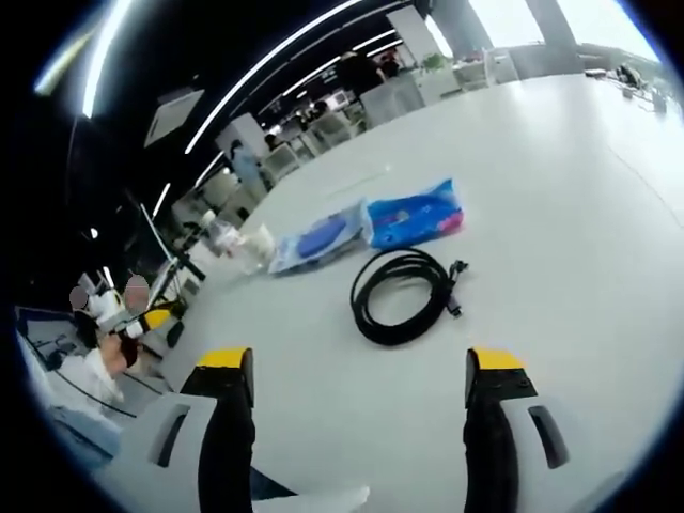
Along the viewing direction, how far away is the spot at pixel x=302, y=106?
a. 3.03 metres
b. 8.22 metres
c. 4.99 metres
d. 13.55 metres
Answer:
a
what depth is the spot at pixel x=386, y=109 at
a. 1.40 metres
b. 4.95 metres
c. 2.63 metres
Answer:
a
Quick sanity check: the spot at pixel x=228, y=213 more than 10 metres out from the camera?
a. No
b. Yes
Answer:
a
Say the depth of the spot at pixel x=402, y=332.
a. 0.38 metres
b. 0.19 metres
Answer:
b
Determine whether the spot at pixel x=206, y=216 is positioned at a distance of less than 0.3 metres from the camera.
a. No
b. Yes
Answer:
a
checking depth order, the spot at pixel x=461, y=77 or the spot at pixel x=355, y=60 nearer the camera?
a. the spot at pixel x=461, y=77
b. the spot at pixel x=355, y=60
Answer:
b
The spot at pixel x=228, y=213 is how far from the spot at pixel x=386, y=109?
a. 4.10 metres
b. 2.79 metres
Answer:
a
Give the 3D distance separating the spot at pixel x=302, y=106 and the spot at pixel x=402, y=332.
a. 3.80 metres
b. 7.33 metres
Answer:
a
